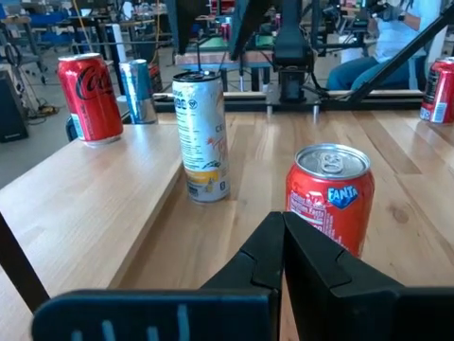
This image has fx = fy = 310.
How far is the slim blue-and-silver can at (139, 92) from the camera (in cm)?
60.8
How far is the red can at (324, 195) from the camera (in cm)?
22.0
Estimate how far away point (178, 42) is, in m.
0.326
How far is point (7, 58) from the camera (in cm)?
344.2
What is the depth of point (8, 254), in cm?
13.6
